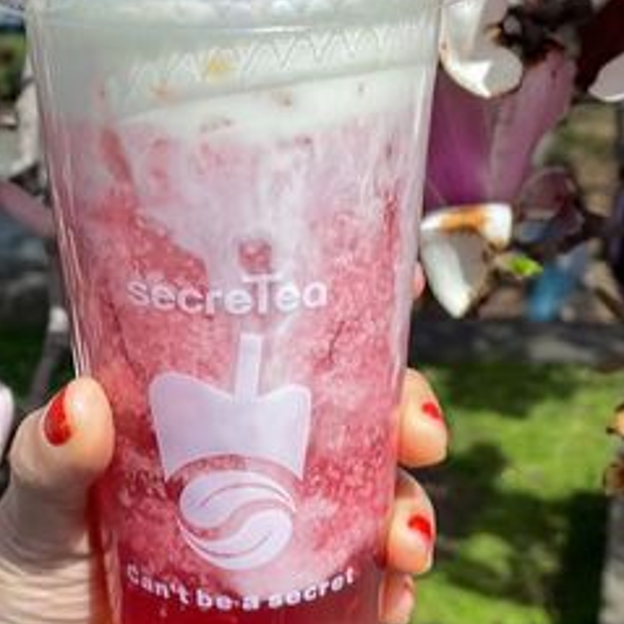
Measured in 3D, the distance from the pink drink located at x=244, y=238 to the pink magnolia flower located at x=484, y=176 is 5.5 inches.
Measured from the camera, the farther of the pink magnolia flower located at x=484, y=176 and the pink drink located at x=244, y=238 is the pink magnolia flower.
